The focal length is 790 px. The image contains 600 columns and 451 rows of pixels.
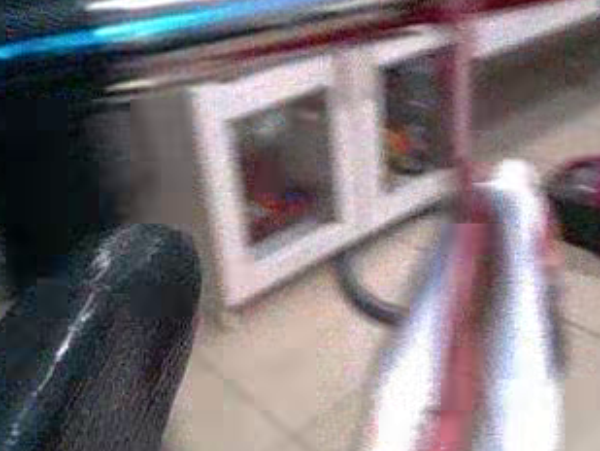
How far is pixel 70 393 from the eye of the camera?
0.070m

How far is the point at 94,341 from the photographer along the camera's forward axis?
0.076m

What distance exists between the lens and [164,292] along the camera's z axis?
0.094 meters

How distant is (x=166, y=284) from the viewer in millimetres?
95

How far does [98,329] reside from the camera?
77 millimetres
